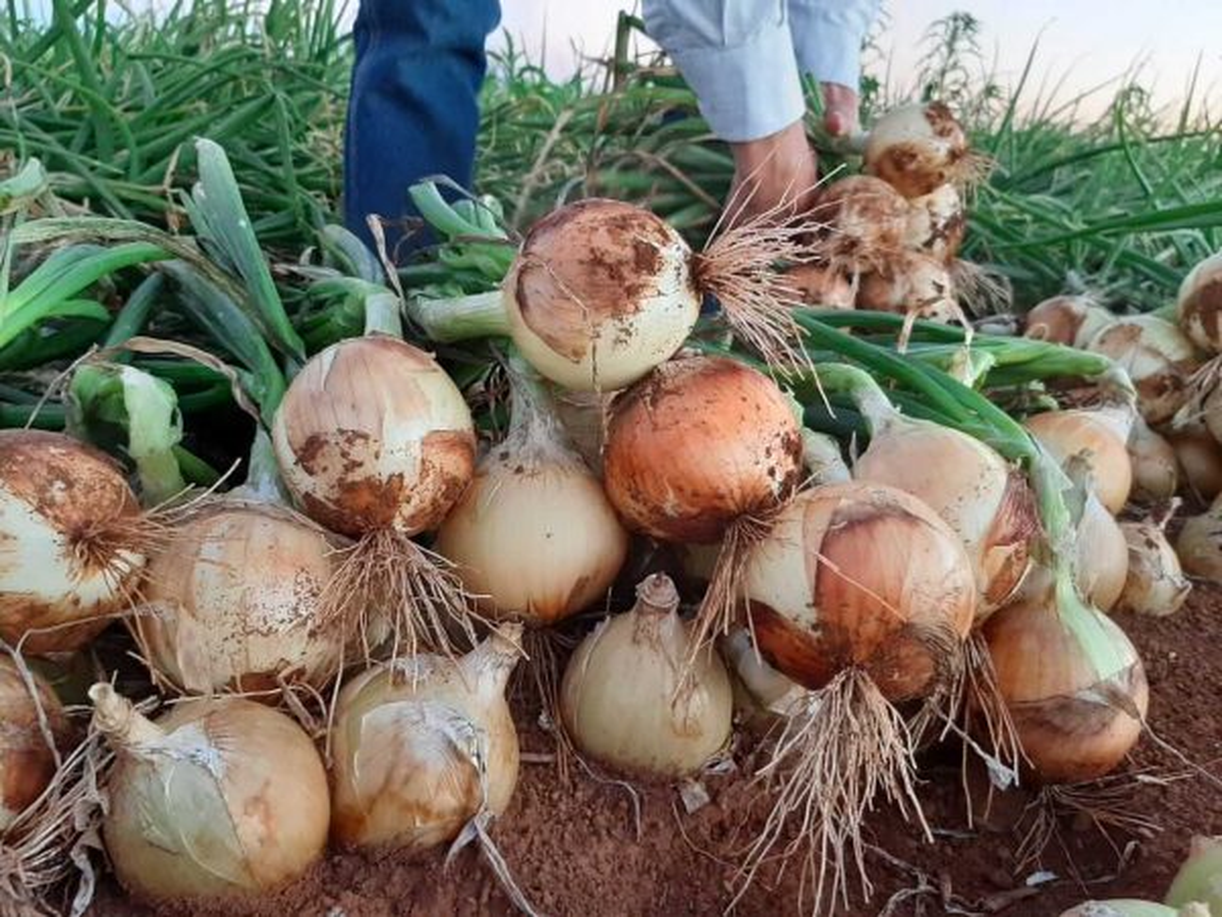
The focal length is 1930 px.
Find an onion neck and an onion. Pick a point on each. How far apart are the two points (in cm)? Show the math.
Onion neck: pixel (461, 316), depth ≈ 87.7 cm
Onion: pixel (379, 473), depth ≈ 79.8 cm
Difference across the image ≈ 7.6 cm
Depth difference = 87.7 - 79.8 = 7.9 cm
Straight-line distance = sqrt(difference across the image^2 + depth difference^2) = sqrt(7.6^2 + 7.9^2) = 11.0 cm
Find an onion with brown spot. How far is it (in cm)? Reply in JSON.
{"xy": [210, 799], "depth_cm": 73.3}
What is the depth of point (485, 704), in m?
0.805
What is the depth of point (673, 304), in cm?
81.0
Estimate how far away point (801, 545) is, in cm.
80.1
